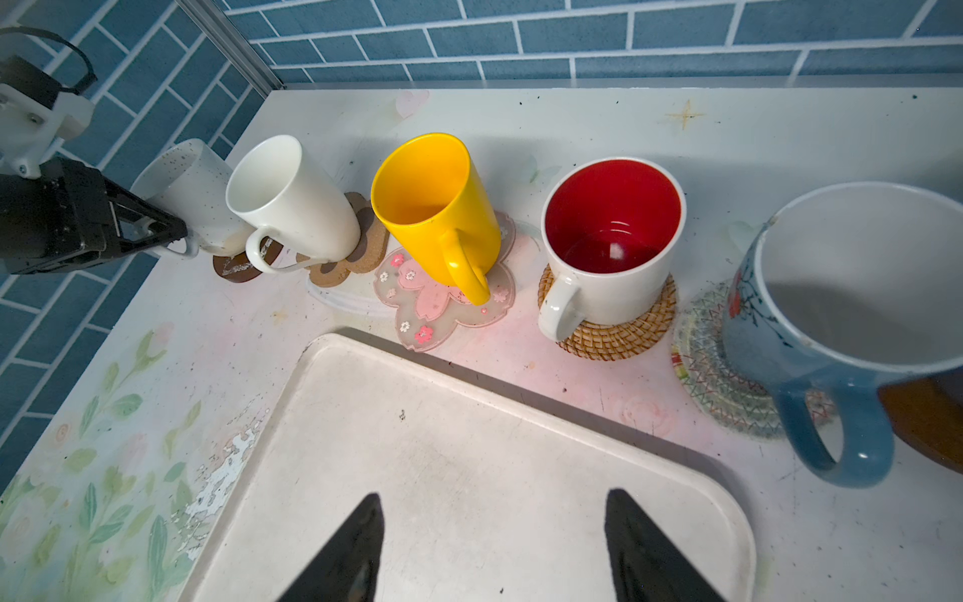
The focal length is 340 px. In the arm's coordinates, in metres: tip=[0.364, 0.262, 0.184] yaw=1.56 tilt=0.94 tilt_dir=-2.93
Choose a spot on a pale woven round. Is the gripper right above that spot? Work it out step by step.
Pale woven round: pixel (597, 341)
Where the gripper would land: (556, 495)
Offset right in the image ~ 0.041 m
Offset up in the image ~ 0.101 m
Image right, in the arm's axes = (cos(yaw), sin(yaw)) = (cos(1.56), sin(1.56)) = (0.011, 1.000)
Image up, in the arm's axes = (-sin(yaw), cos(yaw)) = (-1.000, 0.011)
Move = offset right * image right + offset up * image up = 0.041 * (0.011, 1.000) + 0.101 * (-1.000, 0.011) = (-0.101, 0.042) m
Goal = tip + move = (0.364, 0.262) + (-0.101, 0.042) = (0.263, 0.304) m
Length of the move = sqrt((-0.101)**2 + 0.042**2) = 0.109 m
Lined up (within 0.02 m)? 0.109 >= 0.02, so no
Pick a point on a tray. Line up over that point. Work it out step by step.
Tray: pixel (489, 477)
Where the gripper would land: (556, 495)
Offset right in the image ~ -0.049 m
Offset up in the image ~ 0.009 m
Image right, in the arm's axes = (cos(yaw), sin(yaw)) = (cos(1.56), sin(1.56)) = (0.011, 1.000)
Image up, in the arm's axes = (-sin(yaw), cos(yaw)) = (-1.000, 0.011)
Move = offset right * image right + offset up * image up = -0.049 * (0.011, 1.000) + 0.009 * (-1.000, 0.011) = (-0.010, -0.049) m
Goal = tip + move = (0.364, 0.262) + (-0.010, -0.049) = (0.354, 0.213) m
Length of the move = sqrt((-0.010)**2 + (-0.049)**2) = 0.050 m
Lined up before the move (within 0.02 m)? 0.050 >= 0.02, so no
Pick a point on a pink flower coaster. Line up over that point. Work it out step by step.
Pink flower coaster: pixel (433, 306)
Where the gripper would land: (556, 495)
Offset right in the image ~ -0.107 m
Offset up in the image ~ 0.152 m
Image right, in the arm's axes = (cos(yaw), sin(yaw)) = (cos(1.56), sin(1.56)) = (0.011, 1.000)
Image up, in the arm's axes = (-sin(yaw), cos(yaw)) = (-1.000, 0.011)
Move = offset right * image right + offset up * image up = -0.107 * (0.011, 1.000) + 0.152 * (-1.000, 0.011) = (-0.153, -0.105) m
Goal = tip + move = (0.364, 0.262) + (-0.153, -0.105) = (0.211, 0.157) m
Length of the move = sqrt((-0.153)**2 + (-0.105)**2) = 0.186 m
Lined up before the move (within 0.02 m)? 0.186 >= 0.02, so no
